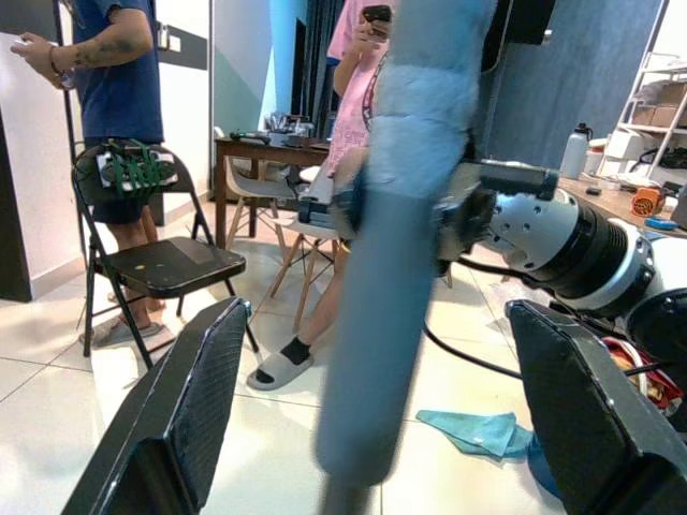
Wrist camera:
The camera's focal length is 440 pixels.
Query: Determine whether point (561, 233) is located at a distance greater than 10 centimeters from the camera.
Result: yes
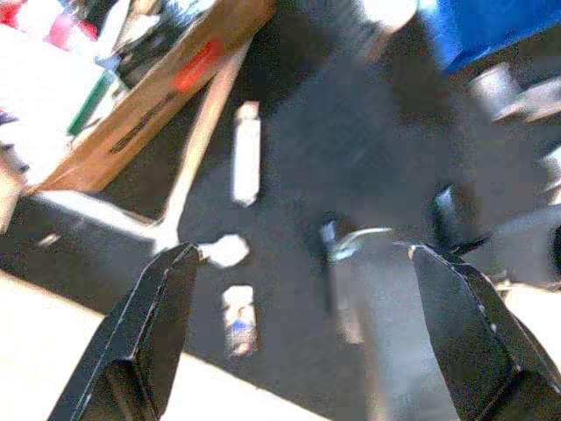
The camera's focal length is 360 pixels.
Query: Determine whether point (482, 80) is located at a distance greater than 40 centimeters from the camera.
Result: yes
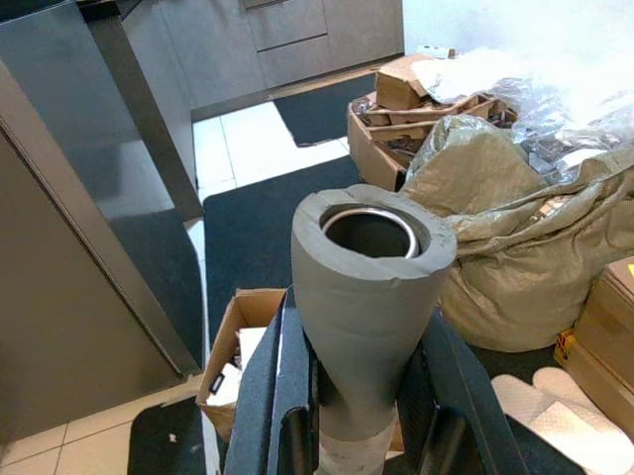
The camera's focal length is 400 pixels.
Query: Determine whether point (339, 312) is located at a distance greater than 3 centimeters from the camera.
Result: yes
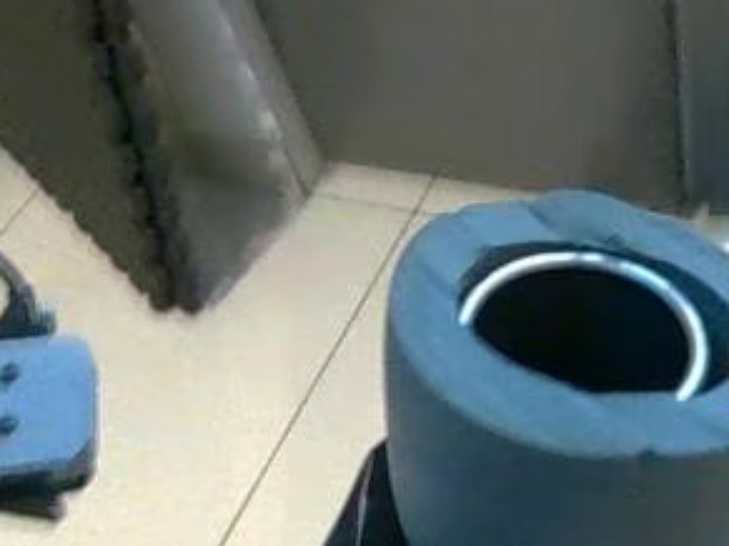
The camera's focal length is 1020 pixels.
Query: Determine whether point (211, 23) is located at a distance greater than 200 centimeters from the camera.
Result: no
